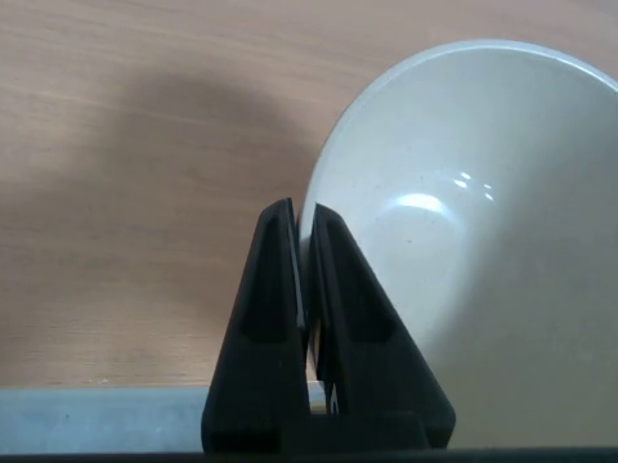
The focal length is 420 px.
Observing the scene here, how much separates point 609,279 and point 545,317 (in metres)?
0.027

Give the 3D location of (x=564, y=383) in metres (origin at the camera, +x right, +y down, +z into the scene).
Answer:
(0.099, 0.059, 0.171)

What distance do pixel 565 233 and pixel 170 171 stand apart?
0.616 ft

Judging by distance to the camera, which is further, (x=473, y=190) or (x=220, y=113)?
(x=220, y=113)

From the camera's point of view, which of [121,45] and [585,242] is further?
[121,45]

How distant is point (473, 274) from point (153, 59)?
0.211 meters

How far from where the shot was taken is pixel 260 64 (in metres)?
0.272

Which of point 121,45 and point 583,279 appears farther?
point 121,45

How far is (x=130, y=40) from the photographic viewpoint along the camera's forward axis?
0.791 ft

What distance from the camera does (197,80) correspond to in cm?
25.0

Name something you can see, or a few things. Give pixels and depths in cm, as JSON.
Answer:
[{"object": "bowl", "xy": [491, 257], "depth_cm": 19.3}]

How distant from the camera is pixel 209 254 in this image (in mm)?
213

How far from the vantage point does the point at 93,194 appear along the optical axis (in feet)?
0.661

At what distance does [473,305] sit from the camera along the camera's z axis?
7.56 inches

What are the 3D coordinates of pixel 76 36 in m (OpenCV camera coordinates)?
(-0.133, -0.112, 0.228)

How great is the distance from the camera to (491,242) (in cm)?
19.3

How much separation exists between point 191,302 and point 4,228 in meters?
0.093

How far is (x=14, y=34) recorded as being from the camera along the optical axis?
0.701 ft
